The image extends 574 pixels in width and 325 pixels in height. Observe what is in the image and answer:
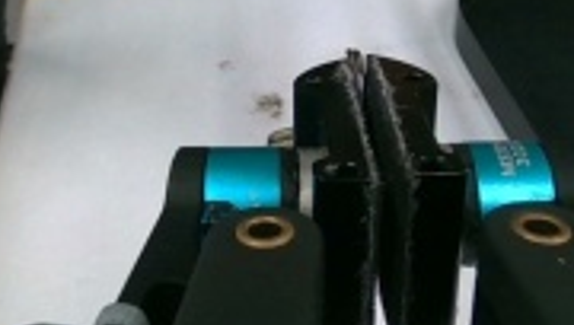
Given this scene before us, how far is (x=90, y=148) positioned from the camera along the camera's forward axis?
41.7 cm

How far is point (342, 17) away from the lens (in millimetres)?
487

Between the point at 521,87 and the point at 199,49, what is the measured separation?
0.700ft

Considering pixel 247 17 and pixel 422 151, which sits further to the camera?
pixel 247 17

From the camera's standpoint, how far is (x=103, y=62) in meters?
0.475

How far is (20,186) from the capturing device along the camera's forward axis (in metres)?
0.402

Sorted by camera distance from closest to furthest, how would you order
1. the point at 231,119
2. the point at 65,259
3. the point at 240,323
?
the point at 240,323 < the point at 65,259 < the point at 231,119

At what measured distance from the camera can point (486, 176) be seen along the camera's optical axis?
0.279ft

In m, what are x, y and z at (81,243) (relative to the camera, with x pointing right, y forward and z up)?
(-0.108, 0.369, -0.042)

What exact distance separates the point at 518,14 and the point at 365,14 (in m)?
0.106

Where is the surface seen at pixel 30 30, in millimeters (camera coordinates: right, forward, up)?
(-191, 509, 99)

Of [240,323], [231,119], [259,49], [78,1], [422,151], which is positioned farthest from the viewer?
[78,1]

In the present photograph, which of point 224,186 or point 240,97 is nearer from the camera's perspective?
point 224,186

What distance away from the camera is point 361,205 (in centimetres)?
8.1

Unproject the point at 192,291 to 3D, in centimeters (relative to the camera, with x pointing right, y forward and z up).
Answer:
(-0.8, 6.3, -1.1)

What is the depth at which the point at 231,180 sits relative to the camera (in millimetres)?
90

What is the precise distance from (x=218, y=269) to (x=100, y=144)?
0.369m

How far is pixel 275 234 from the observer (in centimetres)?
7.3

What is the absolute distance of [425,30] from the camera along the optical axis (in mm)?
470

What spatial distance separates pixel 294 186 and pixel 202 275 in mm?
26

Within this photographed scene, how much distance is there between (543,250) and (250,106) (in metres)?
0.370

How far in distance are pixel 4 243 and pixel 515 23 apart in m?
0.347

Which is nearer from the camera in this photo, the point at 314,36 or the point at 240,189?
the point at 240,189
